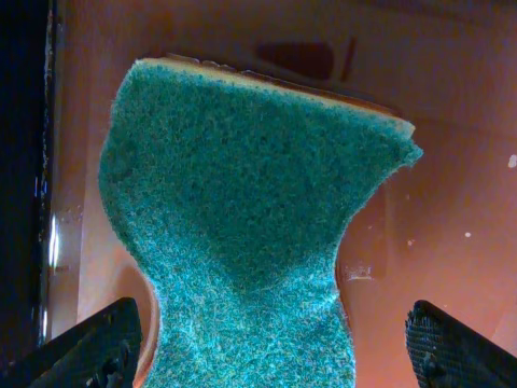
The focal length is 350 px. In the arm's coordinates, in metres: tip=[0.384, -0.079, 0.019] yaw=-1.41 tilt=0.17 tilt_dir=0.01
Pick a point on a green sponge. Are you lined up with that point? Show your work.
Green sponge: pixel (251, 217)
Where the gripper would land: (270, 306)
Gap right in the image ≈ -0.006 m
Gap up in the image ≈ 0.027 m
Image right, in the arm's axes = (cos(yaw), sin(yaw)) = (cos(-1.41), sin(-1.41)) = (0.160, -0.987)
Image up, in the arm's axes = (-sin(yaw), cos(yaw)) = (0.987, 0.160)
Move = gap right × image right + gap up × image up = -0.006 × (0.160, -0.987) + 0.027 × (0.987, 0.160) = (0.026, 0.010) m
New position = tip + move = (0.384, -0.079) + (0.026, 0.010) = (0.410, -0.069) m
Distance to move = √(0.026² + 0.010²) = 0.028 m
Lined up (within 0.02 m)? 0.028 ≥ 0.02, so no
